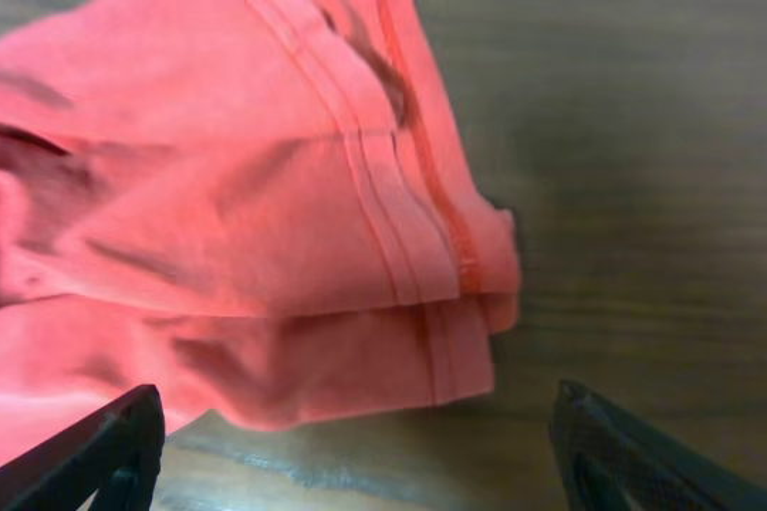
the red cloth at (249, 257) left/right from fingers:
left by 4 cm
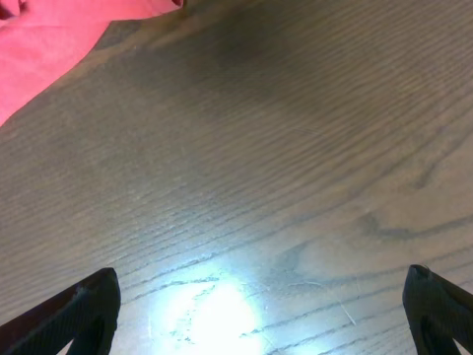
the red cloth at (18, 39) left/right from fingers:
left by 17 cm
